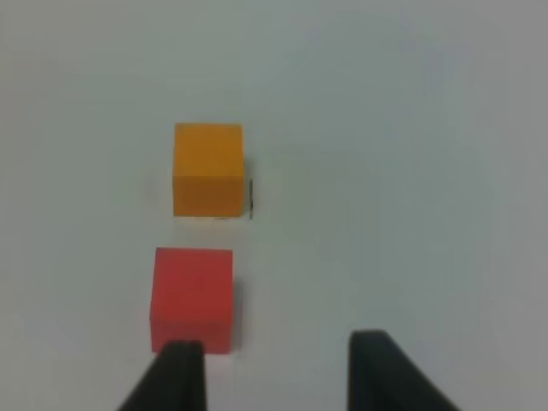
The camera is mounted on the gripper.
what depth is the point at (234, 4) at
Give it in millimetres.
560mm
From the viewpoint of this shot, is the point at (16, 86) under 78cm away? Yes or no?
yes
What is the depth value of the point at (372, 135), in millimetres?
486mm
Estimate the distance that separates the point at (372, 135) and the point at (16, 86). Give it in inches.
9.5in
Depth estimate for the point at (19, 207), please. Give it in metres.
0.424m
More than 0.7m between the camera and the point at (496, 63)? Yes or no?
no
